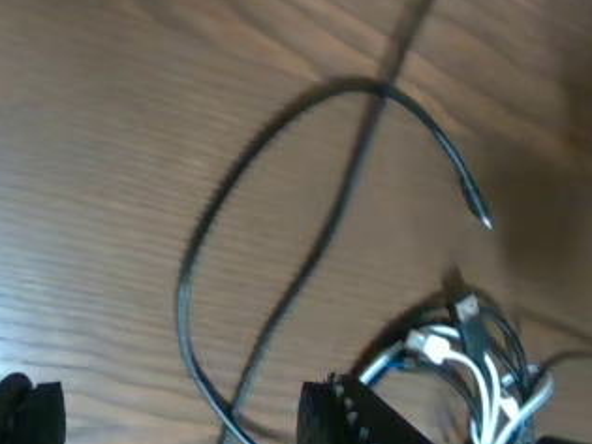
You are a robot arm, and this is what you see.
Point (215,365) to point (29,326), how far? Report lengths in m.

They're about 0.09 metres apart.

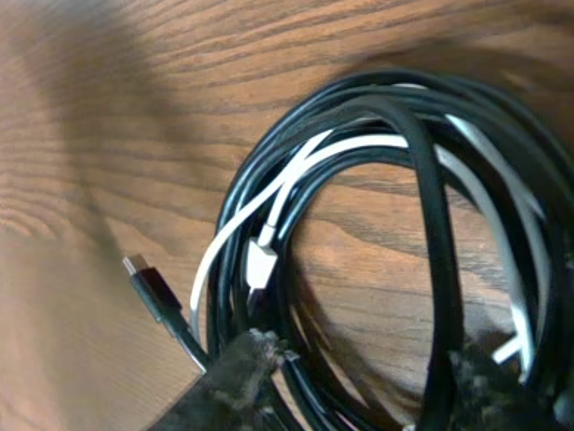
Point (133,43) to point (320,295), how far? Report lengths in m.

They're about 0.17 metres apart.

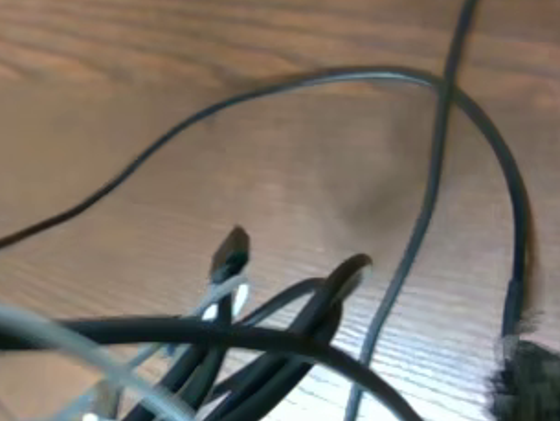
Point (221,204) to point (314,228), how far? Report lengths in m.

They're about 0.06 metres apart.

